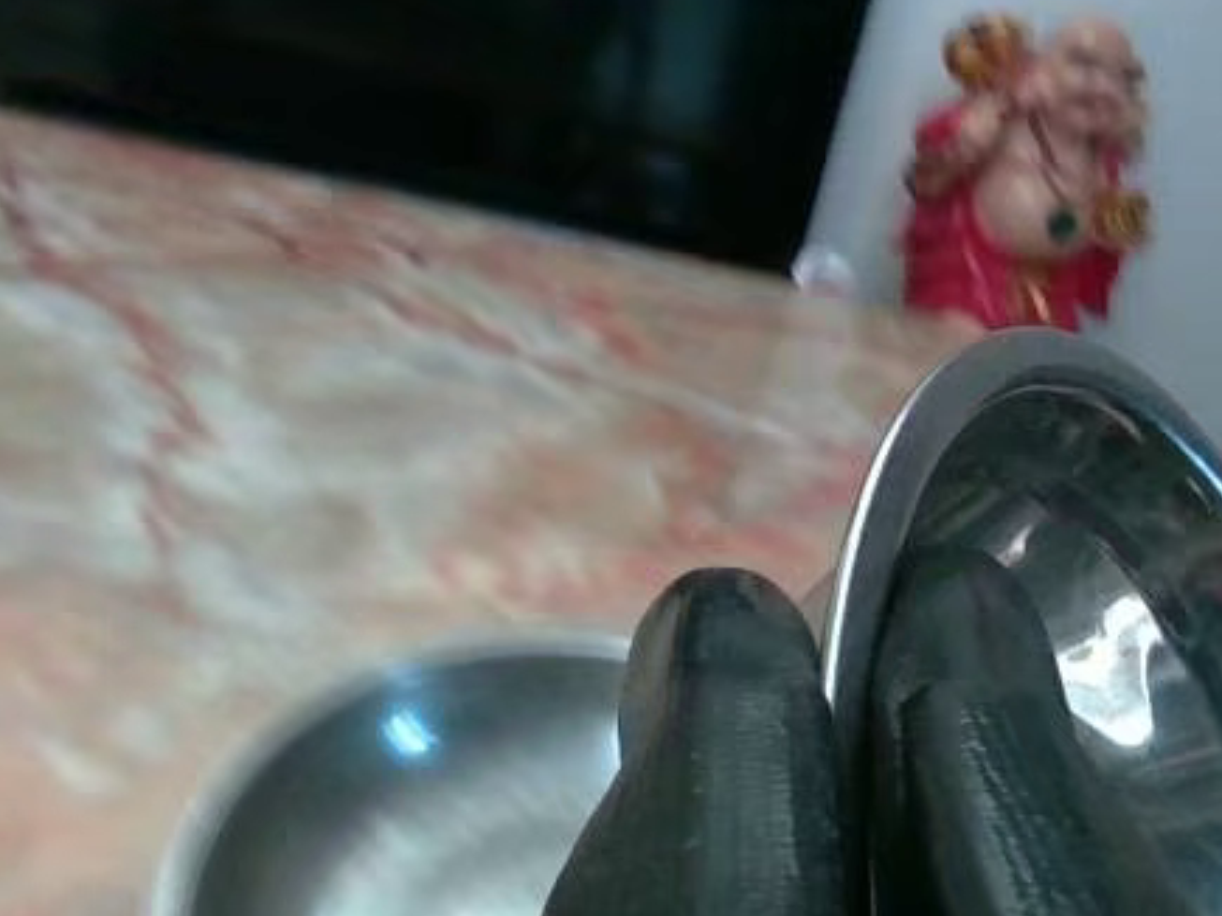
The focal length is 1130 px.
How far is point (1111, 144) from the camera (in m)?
1.35
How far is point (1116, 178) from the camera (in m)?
1.37
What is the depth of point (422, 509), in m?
0.43
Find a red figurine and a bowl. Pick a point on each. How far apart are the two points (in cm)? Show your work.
Red figurine: at (1026, 217), depth ≈ 130.8 cm
Bowl: at (352, 889), depth ≈ 24.6 cm
Difference in the image plane ≈ 62.3 cm
Depth difference = 130.8 - 24.6 = 106.2 cm
Distance = √(difference in the image plane² + depth difference²) = √(62.3² + 106.2²) = 123.1 cm
